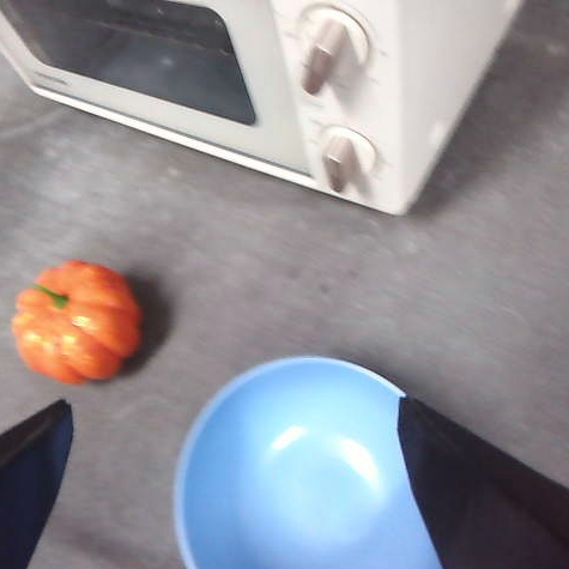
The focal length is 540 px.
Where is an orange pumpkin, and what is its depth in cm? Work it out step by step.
Location: (77, 320)
Endpoints: (12, 321), (139, 321)
Span in pixels = 139 - 12 = 127 px
Physical span ≈ 8.3 cm
Distance from the camera = focal length * physical span / span in pixels = 540 * 8.3 / 127 = 35.3 cm
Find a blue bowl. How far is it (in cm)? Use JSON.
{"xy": [292, 479], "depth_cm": 30.7}
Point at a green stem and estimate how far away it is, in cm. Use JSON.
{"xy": [59, 300], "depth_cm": 34.9}
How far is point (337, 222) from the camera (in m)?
0.39
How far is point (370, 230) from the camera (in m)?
0.38
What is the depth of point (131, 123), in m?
0.45
